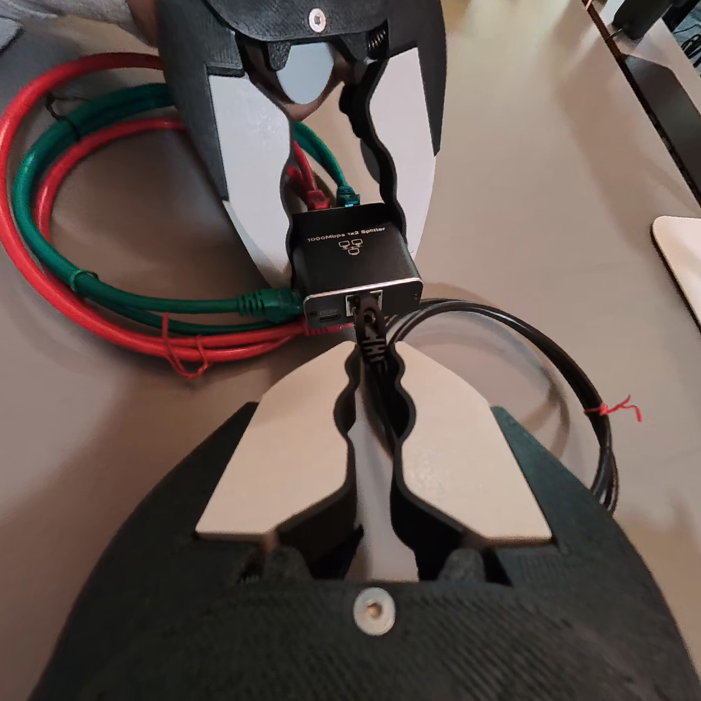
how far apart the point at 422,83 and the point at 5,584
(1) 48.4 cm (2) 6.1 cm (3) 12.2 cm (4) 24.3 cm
(4) 24.3 cm

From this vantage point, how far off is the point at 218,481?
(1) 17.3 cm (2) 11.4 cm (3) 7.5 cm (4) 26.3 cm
(3) 7.5 cm

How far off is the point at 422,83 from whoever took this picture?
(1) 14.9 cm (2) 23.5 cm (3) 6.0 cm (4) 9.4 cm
(1) 14.9 cm

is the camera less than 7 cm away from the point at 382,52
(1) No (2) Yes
(1) No

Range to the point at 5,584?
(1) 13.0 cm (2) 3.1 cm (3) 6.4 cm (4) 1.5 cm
(1) 13.0 cm

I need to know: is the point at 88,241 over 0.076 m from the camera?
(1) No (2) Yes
(2) Yes

